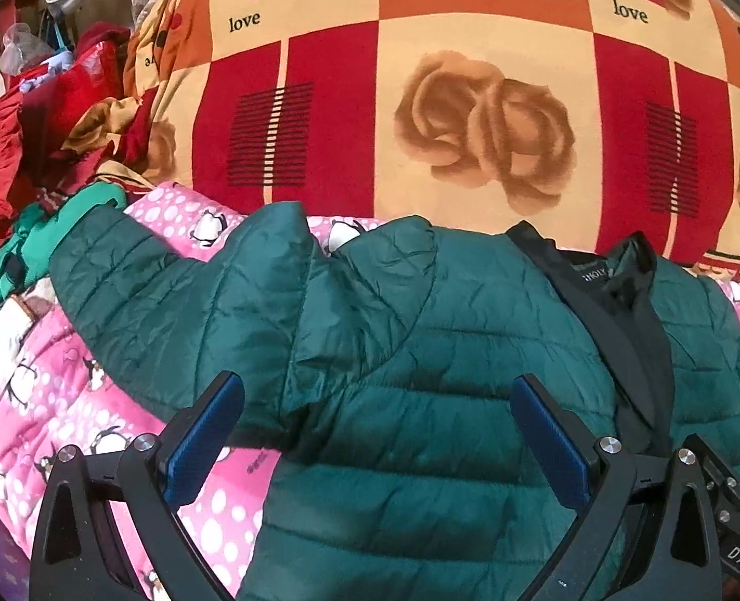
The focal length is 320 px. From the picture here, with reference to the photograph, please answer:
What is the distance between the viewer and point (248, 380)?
0.504 feet

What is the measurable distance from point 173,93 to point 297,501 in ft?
1.80

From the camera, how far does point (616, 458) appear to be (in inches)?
2.24

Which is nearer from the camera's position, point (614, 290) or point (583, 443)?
point (583, 443)

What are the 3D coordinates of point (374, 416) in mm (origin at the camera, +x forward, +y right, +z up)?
(169, 2, -64)

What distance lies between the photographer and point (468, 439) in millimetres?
161

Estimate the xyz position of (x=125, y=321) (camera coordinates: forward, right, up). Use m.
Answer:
(0.230, -0.222, -0.021)

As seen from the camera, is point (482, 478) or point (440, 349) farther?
point (440, 349)

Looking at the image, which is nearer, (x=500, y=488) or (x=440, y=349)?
(x=500, y=488)

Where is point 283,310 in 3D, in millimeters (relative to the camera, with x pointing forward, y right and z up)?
(178, -49, -6)

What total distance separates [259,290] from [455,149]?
0.827ft

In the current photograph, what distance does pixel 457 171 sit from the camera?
31.2cm

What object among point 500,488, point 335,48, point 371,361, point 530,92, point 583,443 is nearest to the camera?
point 583,443

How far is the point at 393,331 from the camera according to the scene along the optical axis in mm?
211

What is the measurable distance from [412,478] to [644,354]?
201 millimetres

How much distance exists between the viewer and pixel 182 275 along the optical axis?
0.900 feet

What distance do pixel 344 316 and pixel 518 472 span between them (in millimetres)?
137

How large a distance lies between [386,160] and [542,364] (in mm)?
259

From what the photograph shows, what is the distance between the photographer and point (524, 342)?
202 millimetres

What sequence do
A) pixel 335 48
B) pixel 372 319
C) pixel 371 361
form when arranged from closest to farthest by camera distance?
pixel 371 361 → pixel 372 319 → pixel 335 48

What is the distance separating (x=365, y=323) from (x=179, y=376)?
0.12 m

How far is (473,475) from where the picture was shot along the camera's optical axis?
14.7 cm

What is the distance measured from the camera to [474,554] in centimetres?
11.8
